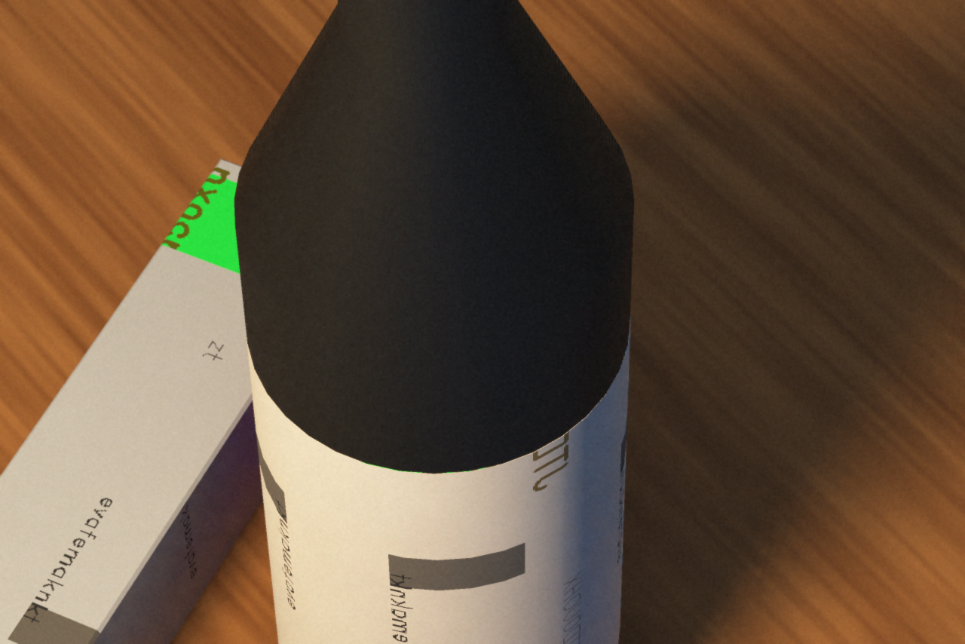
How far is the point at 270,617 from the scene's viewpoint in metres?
0.83

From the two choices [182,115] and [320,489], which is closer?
[320,489]

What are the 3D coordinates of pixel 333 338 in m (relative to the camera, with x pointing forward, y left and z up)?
(0.642, 0.027, -0.003)

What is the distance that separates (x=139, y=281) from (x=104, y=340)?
0.02 meters

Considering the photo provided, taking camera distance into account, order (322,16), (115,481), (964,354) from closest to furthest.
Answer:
(115,481), (964,354), (322,16)

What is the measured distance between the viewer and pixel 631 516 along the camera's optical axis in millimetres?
843

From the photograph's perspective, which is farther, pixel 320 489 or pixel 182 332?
pixel 182 332

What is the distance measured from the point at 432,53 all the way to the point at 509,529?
0.390ft

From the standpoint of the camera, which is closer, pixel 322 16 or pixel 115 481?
pixel 115 481

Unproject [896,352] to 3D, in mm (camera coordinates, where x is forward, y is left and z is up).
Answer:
(873, -103, -8)

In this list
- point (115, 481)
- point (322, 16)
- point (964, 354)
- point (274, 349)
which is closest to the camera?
point (274, 349)

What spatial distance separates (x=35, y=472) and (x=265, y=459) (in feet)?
0.38

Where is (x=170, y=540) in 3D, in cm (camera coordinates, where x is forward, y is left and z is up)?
(79.8, 7.1, -5.0)

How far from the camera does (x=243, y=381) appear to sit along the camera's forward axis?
0.82 meters

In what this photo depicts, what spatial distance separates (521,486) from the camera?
2.221 ft

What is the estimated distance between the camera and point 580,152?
641mm

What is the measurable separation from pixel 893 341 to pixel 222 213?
0.17 m

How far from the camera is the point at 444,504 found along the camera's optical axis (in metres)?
0.68

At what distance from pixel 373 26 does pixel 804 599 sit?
0.27 m

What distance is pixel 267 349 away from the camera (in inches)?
26.22

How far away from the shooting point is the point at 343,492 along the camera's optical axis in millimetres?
680

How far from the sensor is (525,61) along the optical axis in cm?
62.3

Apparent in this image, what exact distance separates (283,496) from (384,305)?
8.1 cm
